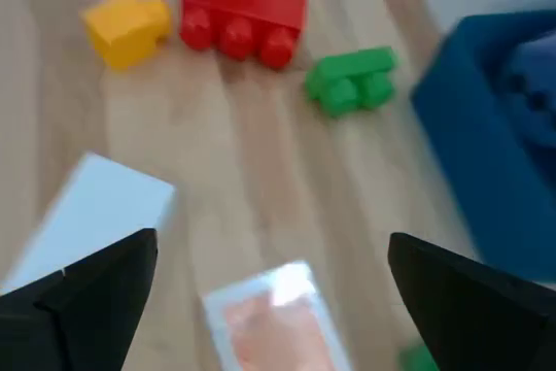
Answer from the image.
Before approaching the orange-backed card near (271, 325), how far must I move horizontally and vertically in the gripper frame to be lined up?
Move 4 mm to the right and 84 mm down.
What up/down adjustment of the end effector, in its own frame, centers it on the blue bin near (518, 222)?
The up/down move of the end effector in its own frame that lines it up with the blue bin near (518, 222) is 38 mm down.
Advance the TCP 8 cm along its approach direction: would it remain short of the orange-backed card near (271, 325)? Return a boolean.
false
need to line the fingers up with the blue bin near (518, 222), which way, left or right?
It's right for the blue bin near (518, 222).
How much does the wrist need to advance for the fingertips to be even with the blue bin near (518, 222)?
Estimated 92 mm.
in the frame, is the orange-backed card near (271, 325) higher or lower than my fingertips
In the frame, the orange-backed card near (271, 325) appears lower than the fingertips.
